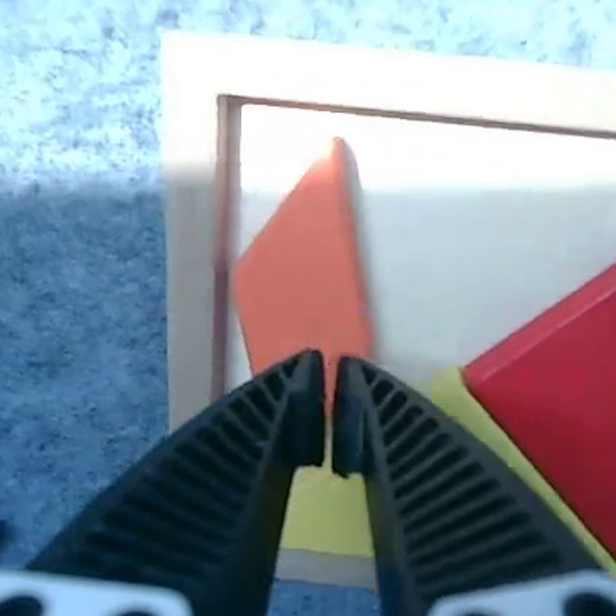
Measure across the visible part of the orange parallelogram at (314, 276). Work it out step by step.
Real size ≈ 2.7 cm
Endpoints: (233, 285), (361, 271)
Size in the image = √((361 − 233)² + (285 − 271)²) = 129 px
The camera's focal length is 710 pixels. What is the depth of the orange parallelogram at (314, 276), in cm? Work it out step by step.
Distance = focal length × real size / size in the image = 710 × 2.7 / 129 = 14.9 cm
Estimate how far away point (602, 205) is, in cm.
14.0
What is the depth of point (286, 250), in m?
0.143
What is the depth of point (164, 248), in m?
0.151
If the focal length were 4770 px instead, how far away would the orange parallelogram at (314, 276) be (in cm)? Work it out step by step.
Distance = focal length × real size / size in the image = 4770 × 2.7 / 129 = 99.8 cm
